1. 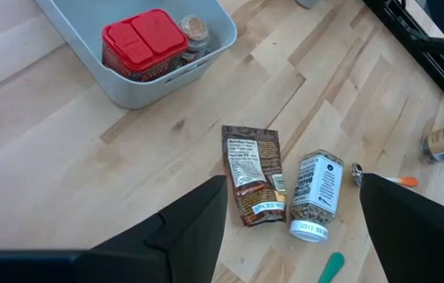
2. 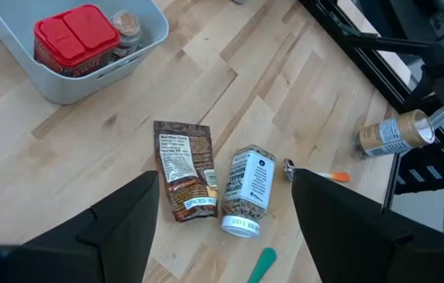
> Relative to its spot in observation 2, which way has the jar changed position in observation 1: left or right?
right
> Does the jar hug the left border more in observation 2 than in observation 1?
yes
